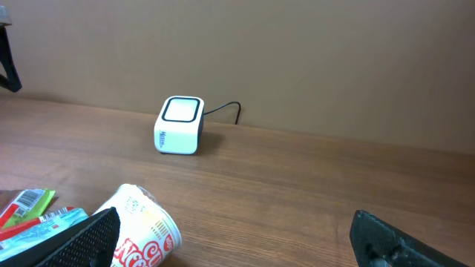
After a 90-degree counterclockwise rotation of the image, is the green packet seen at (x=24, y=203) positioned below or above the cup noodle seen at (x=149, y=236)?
Below.
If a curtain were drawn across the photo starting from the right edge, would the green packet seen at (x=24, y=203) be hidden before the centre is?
No.
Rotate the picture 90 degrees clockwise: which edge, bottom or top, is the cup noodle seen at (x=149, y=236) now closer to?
Top.
